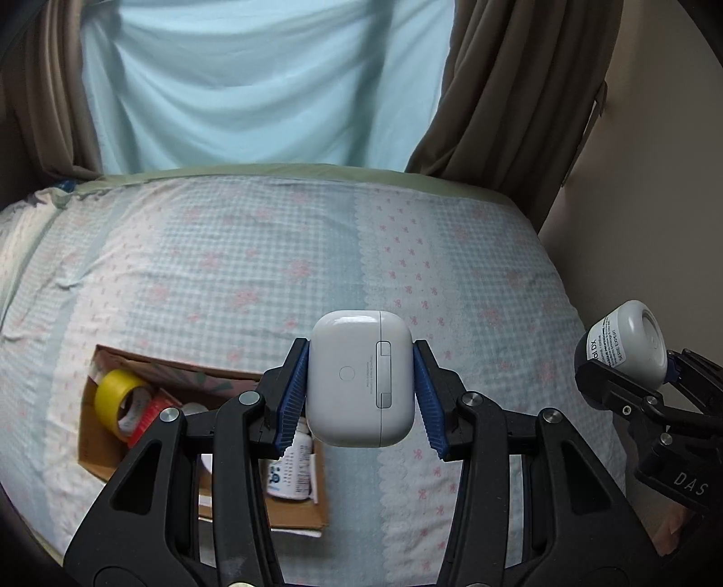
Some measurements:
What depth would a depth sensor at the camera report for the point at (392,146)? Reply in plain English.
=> Approximately 88.5cm.
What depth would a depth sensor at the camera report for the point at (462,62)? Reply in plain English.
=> Approximately 48.1cm.
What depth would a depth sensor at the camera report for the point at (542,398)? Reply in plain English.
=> Approximately 37.4cm.
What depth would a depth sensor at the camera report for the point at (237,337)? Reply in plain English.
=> Approximately 38.5cm.
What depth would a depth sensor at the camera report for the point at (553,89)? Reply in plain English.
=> Approximately 50.2cm.
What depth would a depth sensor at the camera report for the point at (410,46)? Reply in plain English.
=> Approximately 60.2cm.
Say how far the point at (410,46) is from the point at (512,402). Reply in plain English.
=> 92.1cm
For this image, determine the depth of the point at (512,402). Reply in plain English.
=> I'd estimate 37.2cm.
